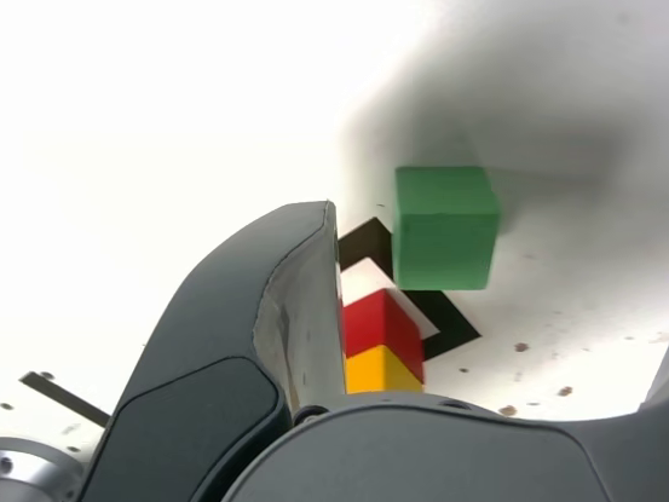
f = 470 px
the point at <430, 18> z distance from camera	17.8 cm
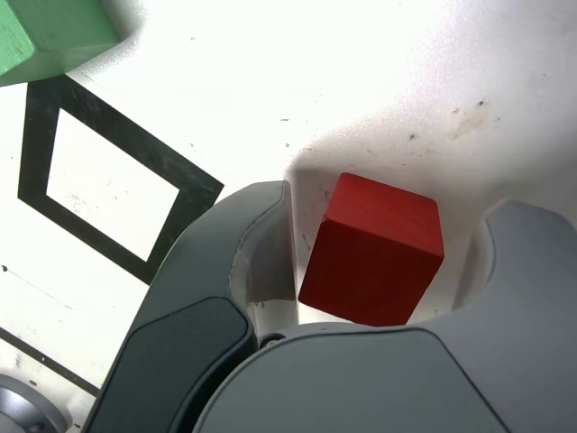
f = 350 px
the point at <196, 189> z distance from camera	17.3 cm
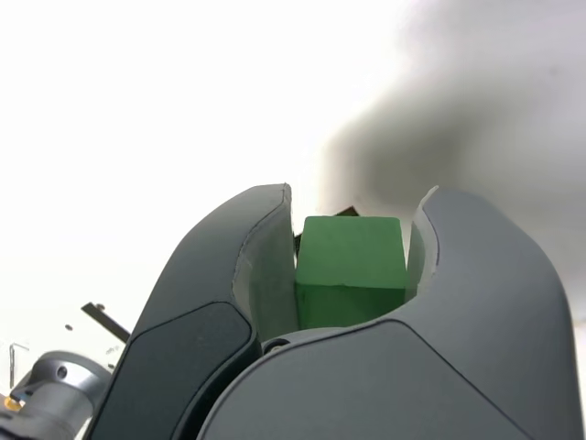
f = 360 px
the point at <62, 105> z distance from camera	23.4 cm
